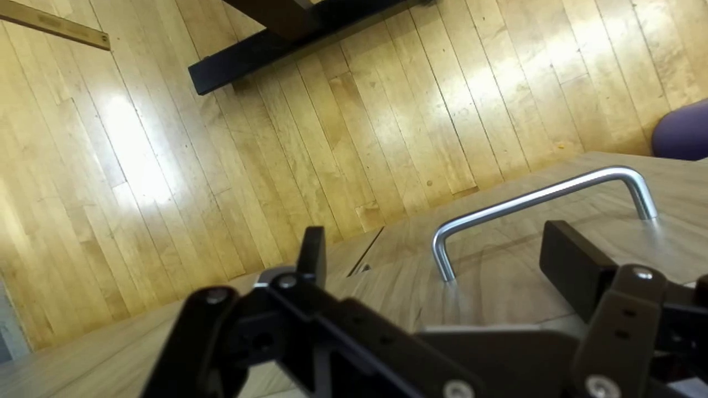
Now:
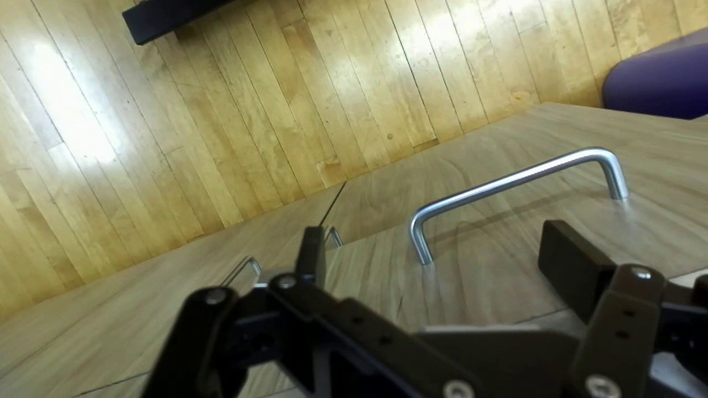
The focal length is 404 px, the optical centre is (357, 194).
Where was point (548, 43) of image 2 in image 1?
[591, 94]
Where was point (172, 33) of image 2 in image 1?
[230, 85]
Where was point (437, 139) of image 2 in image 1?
[477, 187]
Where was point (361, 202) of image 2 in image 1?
[398, 245]
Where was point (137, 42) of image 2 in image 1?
[198, 92]
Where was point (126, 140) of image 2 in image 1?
[182, 181]
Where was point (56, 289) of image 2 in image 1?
[105, 321]
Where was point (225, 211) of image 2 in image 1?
[266, 252]
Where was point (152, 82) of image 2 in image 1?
[208, 128]
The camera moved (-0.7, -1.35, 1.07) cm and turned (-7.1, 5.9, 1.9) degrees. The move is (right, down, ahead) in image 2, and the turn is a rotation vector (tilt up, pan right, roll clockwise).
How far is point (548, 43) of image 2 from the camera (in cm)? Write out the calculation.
Same point in image 1: (591, 94)
Lens distortion: small
With the camera's turn undone = (591, 94) rotated by (7.1, -5.9, -1.9) degrees = (542, 39)
Parallax in x = 542 - 548 = -6 px, too small to triangulate
Depth ≈ 85.0 cm
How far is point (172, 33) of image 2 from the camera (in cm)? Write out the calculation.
Same point in image 1: (230, 85)
Lens distortion: small
With the camera's turn undone = (230, 85) rotated by (7.1, -5.9, -1.9) degrees = (171, 29)
Parallax in y = 29 - 33 = -4 px, too small to triangulate
Depth ≈ 93.3 cm
